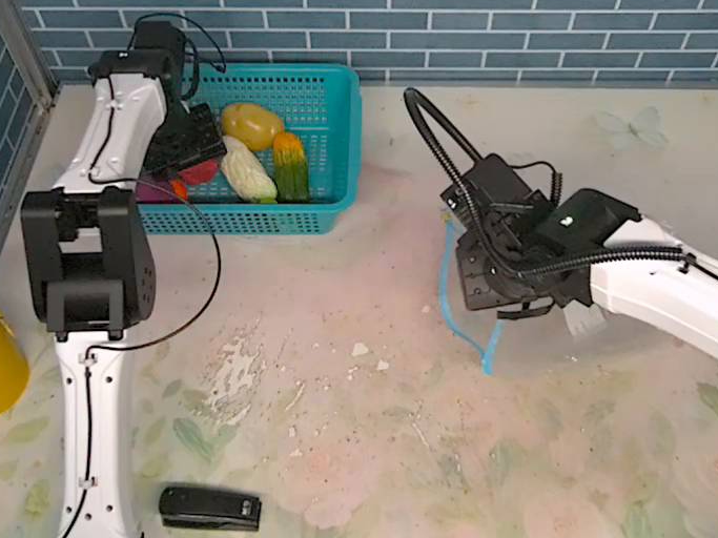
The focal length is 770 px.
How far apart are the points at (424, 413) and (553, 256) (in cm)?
38.8
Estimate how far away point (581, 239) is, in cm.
58.9
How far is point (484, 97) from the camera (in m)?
1.237
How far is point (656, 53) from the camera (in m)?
1.230
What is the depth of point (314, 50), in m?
1.225
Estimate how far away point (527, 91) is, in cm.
124.3
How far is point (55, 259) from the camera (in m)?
0.657
